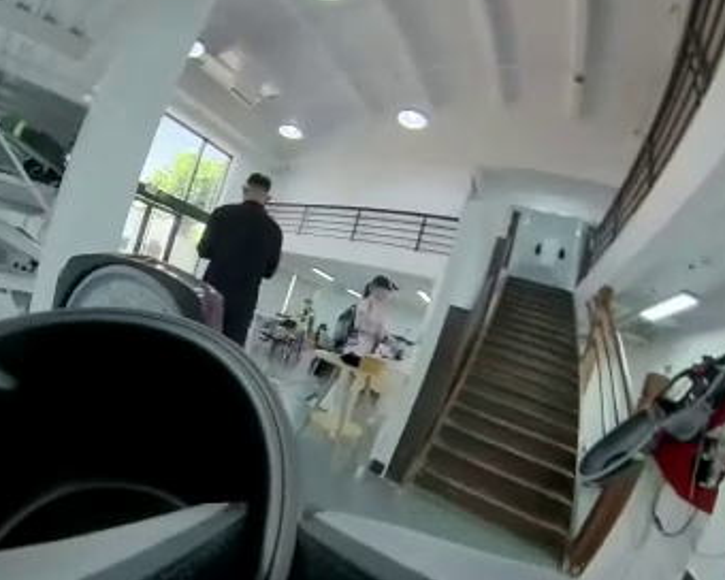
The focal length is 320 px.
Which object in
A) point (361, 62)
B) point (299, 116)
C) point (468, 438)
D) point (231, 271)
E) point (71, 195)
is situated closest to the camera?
point (71, 195)

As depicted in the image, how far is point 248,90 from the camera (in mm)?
5488

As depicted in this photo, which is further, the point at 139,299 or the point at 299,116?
the point at 299,116

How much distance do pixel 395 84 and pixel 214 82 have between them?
10.625 feet

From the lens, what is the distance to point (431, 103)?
19.360ft

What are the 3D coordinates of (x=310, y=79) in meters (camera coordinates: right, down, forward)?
(-0.745, -3.826, 5.424)

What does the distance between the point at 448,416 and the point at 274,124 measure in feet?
21.33

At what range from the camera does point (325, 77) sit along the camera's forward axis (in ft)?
17.65

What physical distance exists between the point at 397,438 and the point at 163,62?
2.49 meters

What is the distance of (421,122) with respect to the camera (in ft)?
18.56

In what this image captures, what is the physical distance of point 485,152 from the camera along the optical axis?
5.89 m

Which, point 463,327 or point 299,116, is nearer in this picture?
point 463,327

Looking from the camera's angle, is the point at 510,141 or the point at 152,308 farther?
the point at 510,141

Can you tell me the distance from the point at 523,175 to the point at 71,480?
6.68 meters

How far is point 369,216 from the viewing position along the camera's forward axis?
260.90 inches

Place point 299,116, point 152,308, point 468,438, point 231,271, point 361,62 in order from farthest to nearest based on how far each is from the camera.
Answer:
1. point 299,116
2. point 361,62
3. point 468,438
4. point 231,271
5. point 152,308

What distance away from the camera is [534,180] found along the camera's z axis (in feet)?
18.41

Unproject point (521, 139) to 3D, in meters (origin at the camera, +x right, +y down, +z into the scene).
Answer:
(2.881, -2.661, 5.618)

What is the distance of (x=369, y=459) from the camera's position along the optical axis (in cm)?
220.1

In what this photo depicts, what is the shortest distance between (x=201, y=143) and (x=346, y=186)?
3.21 meters

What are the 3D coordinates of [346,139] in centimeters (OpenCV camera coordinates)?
(-23.6, -324.7, 686.9)

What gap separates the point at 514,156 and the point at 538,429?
481.8 centimetres

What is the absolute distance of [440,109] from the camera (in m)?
6.08
